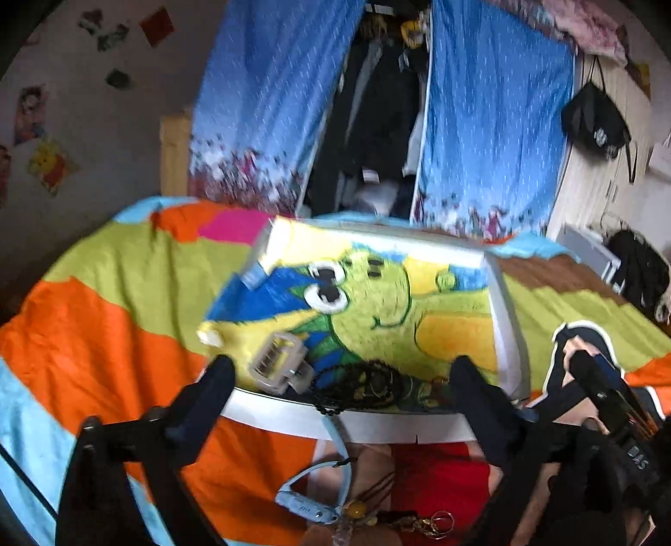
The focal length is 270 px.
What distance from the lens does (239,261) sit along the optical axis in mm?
397

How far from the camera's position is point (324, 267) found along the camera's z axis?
0.37 m

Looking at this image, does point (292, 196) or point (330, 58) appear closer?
point (330, 58)

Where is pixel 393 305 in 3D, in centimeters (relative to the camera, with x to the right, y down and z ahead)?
(7.3, 4.1, 32.9)

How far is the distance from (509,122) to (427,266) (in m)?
0.90

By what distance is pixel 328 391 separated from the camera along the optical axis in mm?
247

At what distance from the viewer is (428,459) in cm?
21.5

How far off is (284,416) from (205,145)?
115.6 centimetres

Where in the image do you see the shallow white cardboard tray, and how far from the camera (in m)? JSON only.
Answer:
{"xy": [505, 319], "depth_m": 0.301}

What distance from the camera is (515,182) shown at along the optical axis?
2.764 ft

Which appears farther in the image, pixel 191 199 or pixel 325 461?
pixel 191 199

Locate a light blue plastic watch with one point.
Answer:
(312, 497)

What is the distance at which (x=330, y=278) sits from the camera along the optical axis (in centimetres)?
35.8

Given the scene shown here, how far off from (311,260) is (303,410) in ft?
0.68

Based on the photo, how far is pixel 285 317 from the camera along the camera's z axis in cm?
31.3

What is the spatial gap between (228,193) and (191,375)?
101.3cm

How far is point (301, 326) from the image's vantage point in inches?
12.02

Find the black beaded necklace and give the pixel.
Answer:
(359,382)

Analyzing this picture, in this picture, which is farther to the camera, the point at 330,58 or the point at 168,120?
the point at 168,120

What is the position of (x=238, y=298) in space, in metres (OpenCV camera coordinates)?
(-0.116, 0.030, 0.303)
